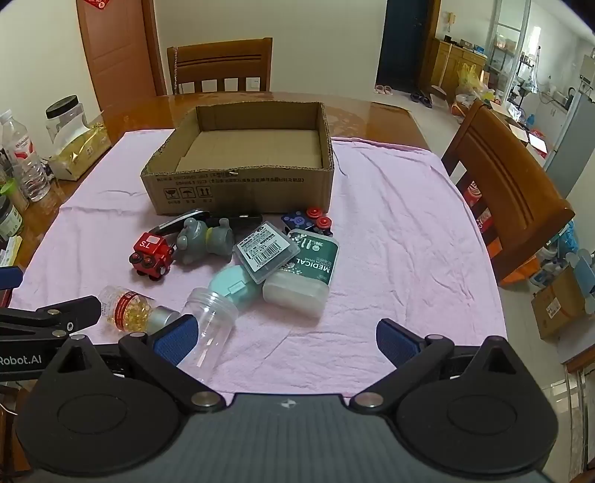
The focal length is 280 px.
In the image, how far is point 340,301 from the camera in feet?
0.984

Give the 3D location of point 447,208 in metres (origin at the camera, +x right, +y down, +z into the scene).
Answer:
(0.258, -0.076, 0.396)

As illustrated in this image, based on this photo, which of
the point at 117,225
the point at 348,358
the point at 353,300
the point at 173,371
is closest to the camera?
the point at 173,371

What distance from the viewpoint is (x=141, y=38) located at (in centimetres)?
143.1

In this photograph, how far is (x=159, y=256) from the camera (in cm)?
30.2

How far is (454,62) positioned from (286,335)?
13.046 ft

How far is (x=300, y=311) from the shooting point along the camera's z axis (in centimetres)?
28.1

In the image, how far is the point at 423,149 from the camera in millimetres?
504

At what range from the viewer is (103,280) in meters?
0.304

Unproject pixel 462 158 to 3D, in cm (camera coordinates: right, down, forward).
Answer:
(41.2, -23.1, 53.7)

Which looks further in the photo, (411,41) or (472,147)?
(411,41)

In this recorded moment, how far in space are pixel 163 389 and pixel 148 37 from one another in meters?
2.531

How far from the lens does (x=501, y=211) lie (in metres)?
0.402

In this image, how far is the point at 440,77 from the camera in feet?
8.789

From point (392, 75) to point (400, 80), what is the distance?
0.440ft

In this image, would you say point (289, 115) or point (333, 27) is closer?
point (289, 115)

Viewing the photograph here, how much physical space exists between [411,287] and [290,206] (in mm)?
184

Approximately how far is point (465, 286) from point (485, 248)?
9.6 cm

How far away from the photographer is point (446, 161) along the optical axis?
1.946 ft

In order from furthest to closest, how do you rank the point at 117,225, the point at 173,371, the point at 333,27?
the point at 333,27
the point at 117,225
the point at 173,371

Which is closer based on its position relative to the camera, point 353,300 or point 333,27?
point 353,300

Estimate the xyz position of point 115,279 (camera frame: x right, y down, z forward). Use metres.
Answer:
(-0.225, 0.031, 0.307)

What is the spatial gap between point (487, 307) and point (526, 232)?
0.160 m
